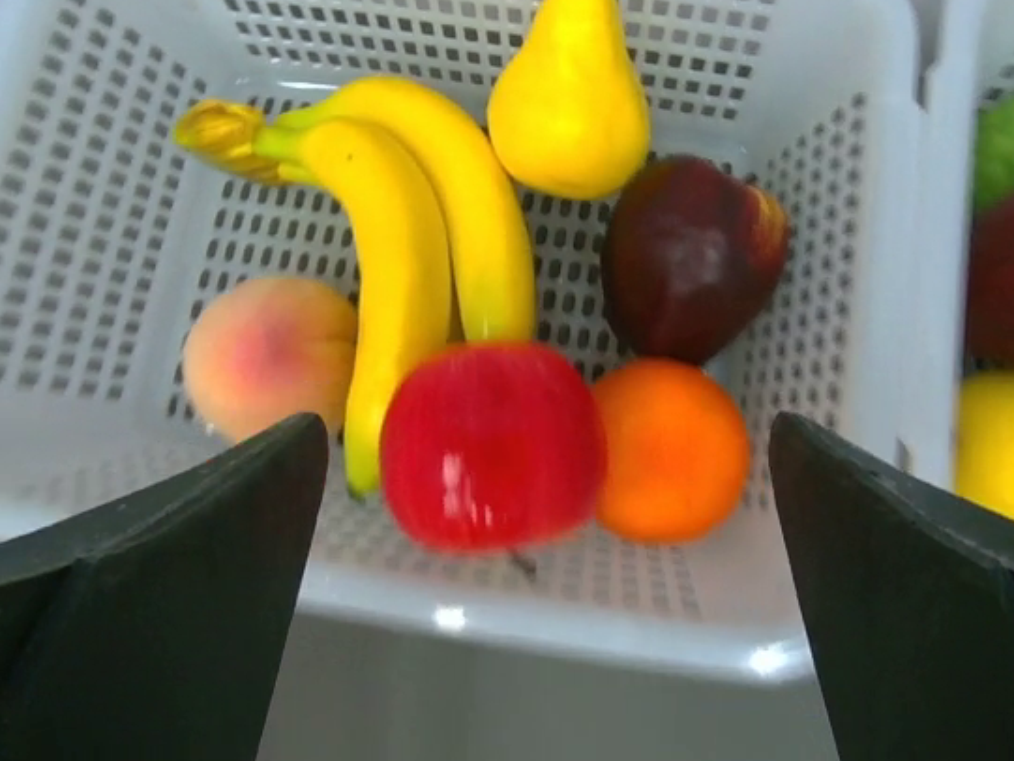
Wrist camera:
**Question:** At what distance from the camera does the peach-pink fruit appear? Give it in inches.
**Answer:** 11.1 inches

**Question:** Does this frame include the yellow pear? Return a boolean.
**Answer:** true

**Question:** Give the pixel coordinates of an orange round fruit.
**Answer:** (670, 450)

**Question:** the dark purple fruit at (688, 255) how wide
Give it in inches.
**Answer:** 2.9 inches

